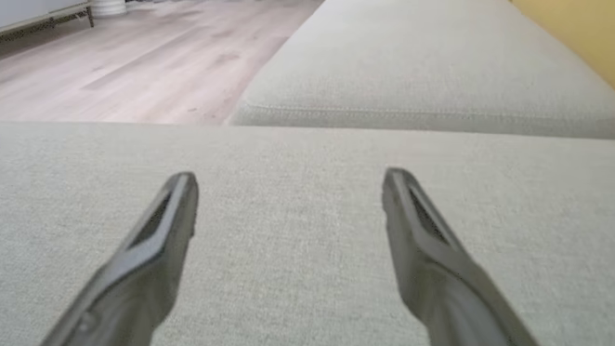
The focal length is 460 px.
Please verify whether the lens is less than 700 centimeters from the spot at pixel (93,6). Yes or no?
Yes.
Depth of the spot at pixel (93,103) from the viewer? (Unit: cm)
Approximately 165.2 centimeters.
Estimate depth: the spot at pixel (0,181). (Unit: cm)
Approximately 37.7 centimeters.
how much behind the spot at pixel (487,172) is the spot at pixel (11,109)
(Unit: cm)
Approximately 126.8 centimeters.
